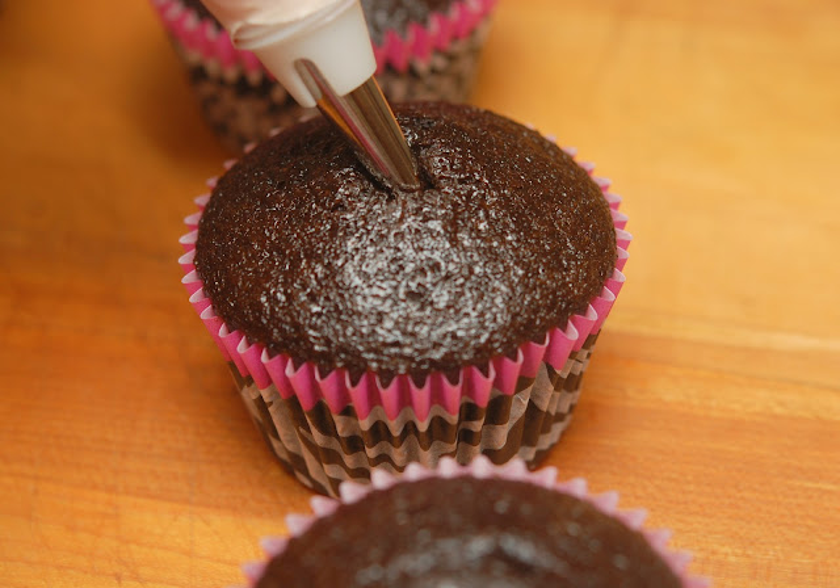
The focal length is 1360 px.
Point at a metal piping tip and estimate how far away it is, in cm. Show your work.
Location: (365, 126)
Endpoints: (305, 59), (419, 188)
Span in the image = √((419 − 305)² + (188 − 59)²) = 172 px
Physical span ≈ 2.6 cm
Depth = focal length × physical span ÷ span in the image = 1360 × 2.6 ÷ 172 = 20.6 cm
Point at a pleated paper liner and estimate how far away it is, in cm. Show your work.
Location: (400, 407)
Endpoints: (247, 403), (578, 383)
Span in the image = √((578 − 247)² + (403 − 383)²) = 332 px
Physical span ≈ 5.3 cm
Depth = focal length × physical span ÷ span in the image = 1360 × 5.3 ÷ 332 = 21.7 cm
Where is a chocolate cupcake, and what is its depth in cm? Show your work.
Location: (406, 292)
Endpoints: (201, 315), (618, 272)
Span in the image = √((618 − 201)² + (315 − 272)²) = 419 px
Physical span ≈ 6.5 cm
Depth = focal length × physical span ÷ span in the image = 1360 × 6.5 ÷ 419 = 21.1 cm
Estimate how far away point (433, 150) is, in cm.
21.7
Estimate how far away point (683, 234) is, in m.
0.28
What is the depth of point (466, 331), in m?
0.20
